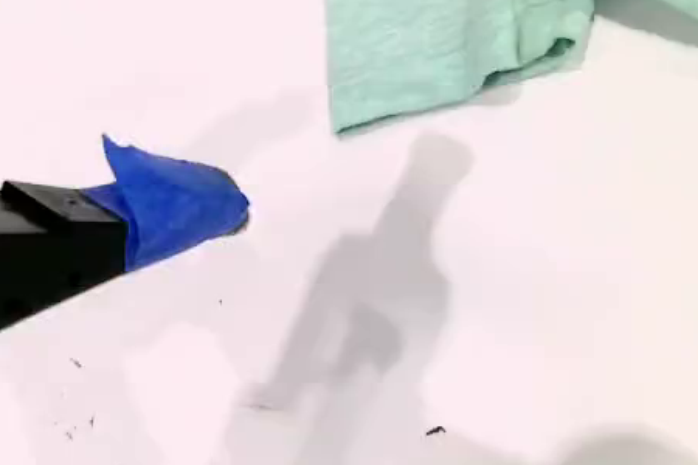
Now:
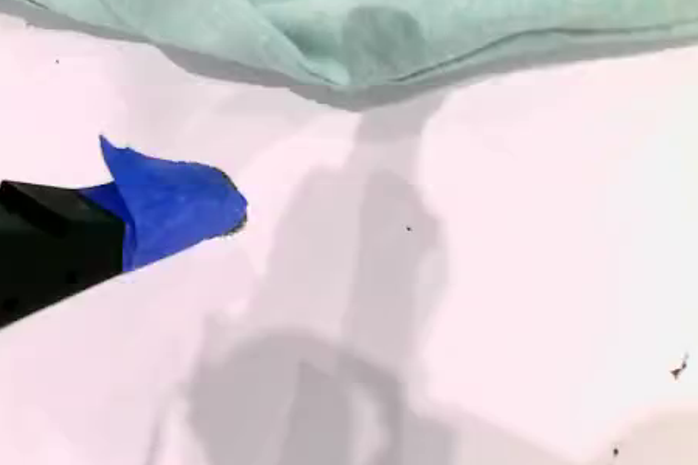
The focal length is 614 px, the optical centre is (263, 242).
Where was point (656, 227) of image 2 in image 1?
out of view
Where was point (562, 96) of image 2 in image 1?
out of view
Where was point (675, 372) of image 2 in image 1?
out of view
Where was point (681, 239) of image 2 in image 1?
out of view
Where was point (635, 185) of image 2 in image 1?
out of view
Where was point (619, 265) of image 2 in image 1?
out of view
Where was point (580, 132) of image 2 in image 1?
out of view
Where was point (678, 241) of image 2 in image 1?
out of view
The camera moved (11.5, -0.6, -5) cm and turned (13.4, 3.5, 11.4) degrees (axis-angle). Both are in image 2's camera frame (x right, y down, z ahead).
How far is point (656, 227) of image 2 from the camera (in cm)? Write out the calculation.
In image 1: out of view, so can't triangulate
Estimated depth: about 9.6 cm
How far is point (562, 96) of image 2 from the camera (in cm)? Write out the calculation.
In image 1: out of view, so can't triangulate
Estimated depth: about 10.7 cm
